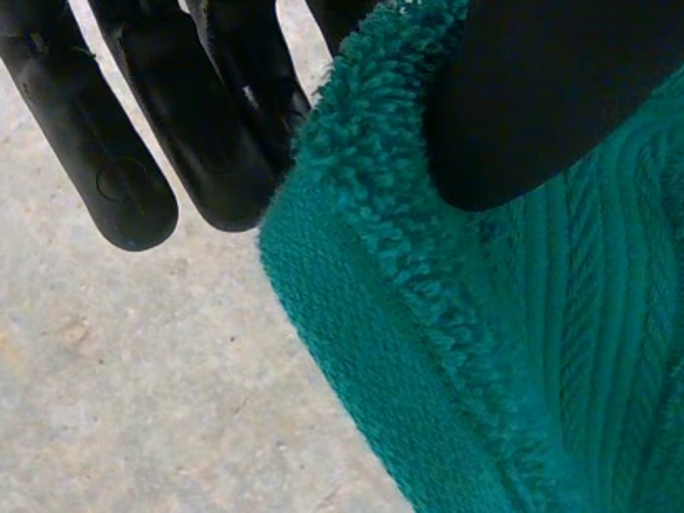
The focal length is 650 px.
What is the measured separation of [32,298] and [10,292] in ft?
0.068

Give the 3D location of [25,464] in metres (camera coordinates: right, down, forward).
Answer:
(-0.283, 0.186, 0.570)

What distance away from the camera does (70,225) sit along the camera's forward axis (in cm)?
60.9

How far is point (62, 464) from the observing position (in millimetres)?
576

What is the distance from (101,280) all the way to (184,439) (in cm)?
16.8

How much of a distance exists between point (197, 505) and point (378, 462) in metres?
0.174

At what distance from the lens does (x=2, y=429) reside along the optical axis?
0.571 metres

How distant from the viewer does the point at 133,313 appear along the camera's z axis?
609 mm

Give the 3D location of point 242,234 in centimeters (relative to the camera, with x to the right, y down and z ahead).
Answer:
(-9.9, -2.2, 64.2)

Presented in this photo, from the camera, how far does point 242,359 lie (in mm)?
622

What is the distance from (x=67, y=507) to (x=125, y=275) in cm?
21.3

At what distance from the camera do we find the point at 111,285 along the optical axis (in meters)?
0.609

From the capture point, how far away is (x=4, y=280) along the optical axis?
1.937 ft

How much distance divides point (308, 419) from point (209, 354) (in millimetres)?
113

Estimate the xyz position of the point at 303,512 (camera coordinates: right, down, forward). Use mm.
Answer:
(-36, 239, 611)

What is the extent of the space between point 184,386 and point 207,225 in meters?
0.156

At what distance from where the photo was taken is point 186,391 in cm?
60.7

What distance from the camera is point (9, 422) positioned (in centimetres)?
57.3
